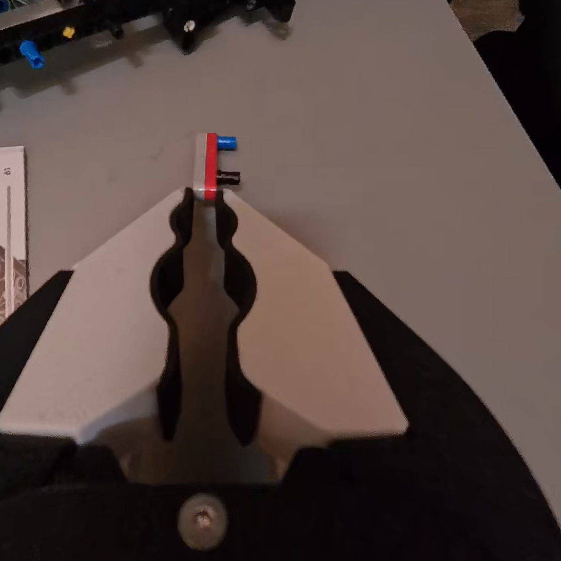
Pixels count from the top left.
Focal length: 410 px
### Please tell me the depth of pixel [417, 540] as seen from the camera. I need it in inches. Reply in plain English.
Looking through the camera, pixel [417, 540] is about 2.2 inches away.

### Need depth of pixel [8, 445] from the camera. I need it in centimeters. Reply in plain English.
The range from the camera to pixel [8, 445] is 5.8 centimeters.

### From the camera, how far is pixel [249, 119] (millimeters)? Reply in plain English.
Pixel [249, 119] is at a depth of 175 millimeters.

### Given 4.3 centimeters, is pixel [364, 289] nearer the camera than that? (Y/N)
N

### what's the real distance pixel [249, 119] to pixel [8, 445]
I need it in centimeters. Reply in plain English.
Taking depth into account, pixel [249, 119] and pixel [8, 445] are 15.3 centimeters apart.

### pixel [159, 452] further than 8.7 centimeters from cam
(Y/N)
Y

